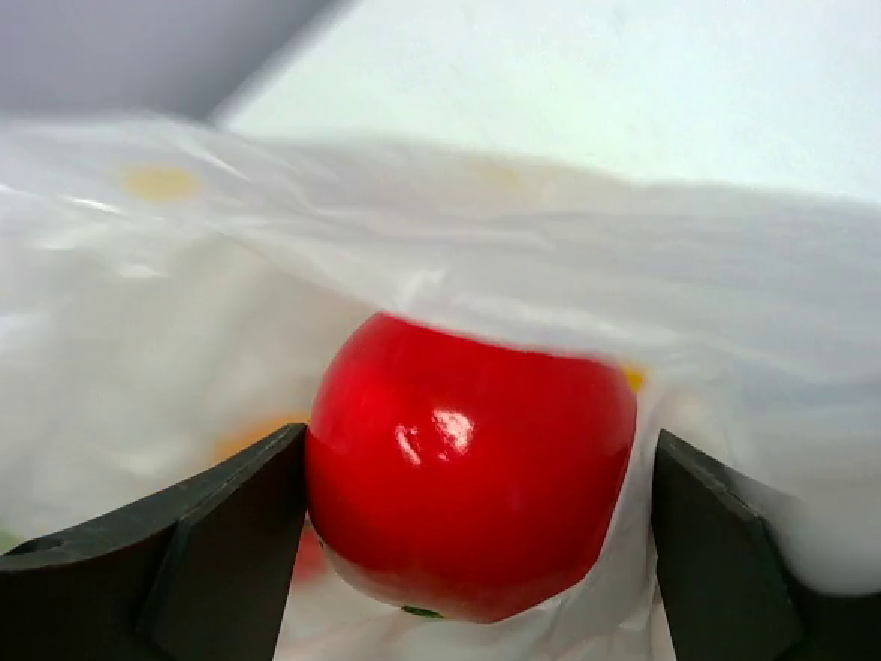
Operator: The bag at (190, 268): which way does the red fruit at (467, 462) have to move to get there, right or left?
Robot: Left.
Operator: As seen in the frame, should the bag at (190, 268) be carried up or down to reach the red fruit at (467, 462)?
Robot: Down.
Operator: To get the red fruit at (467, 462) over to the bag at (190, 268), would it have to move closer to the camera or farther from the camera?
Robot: Farther.
